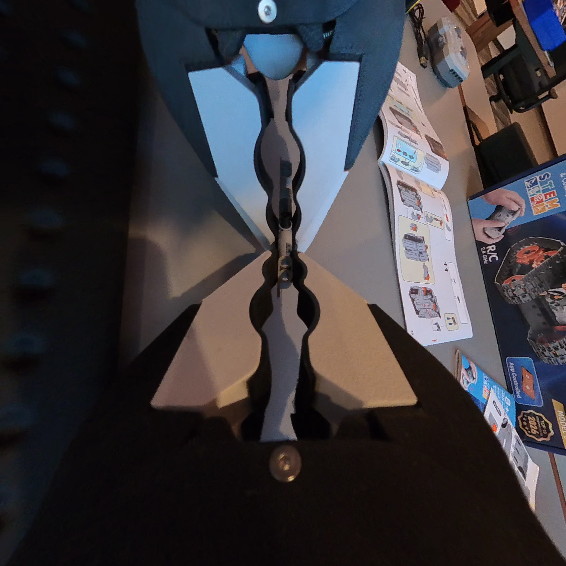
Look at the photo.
1. How far into the scene is the spot at pixel (308, 275), counting from the camera, in centimeters? Round it.
I'd say 11 centimetres.
2. Who is nearer to the camera, the spot at pixel (22, 532) or the spot at pixel (467, 227)?
Closer: the spot at pixel (22, 532)
3. distance from camera to the spot at pixel (74, 161), in centimeters? Round it.
It's roughly 11 centimetres from the lens.
4. Compute the depth of the spot at pixel (93, 95) in camera coordinates. (Unit: centimeters) Round it.
I'd say 12 centimetres.
5. For this image, determine the depth of the spot at pixel (38, 110). (Unit: centimeters) Round it.
10 centimetres, roughly.
6. What is the distance between the spot at pixel (93, 95) and the spot at pixel (38, 110), measured point to point, in centimeters? Round it.
Roughly 2 centimetres in a straight line.
